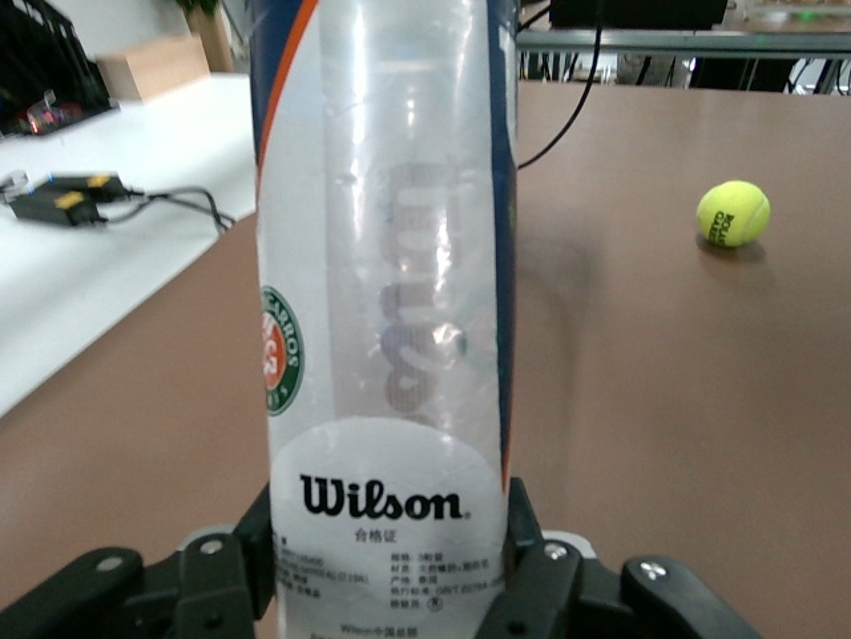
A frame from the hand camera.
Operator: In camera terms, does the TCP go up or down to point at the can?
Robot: up
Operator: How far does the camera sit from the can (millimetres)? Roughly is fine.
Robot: 102 mm
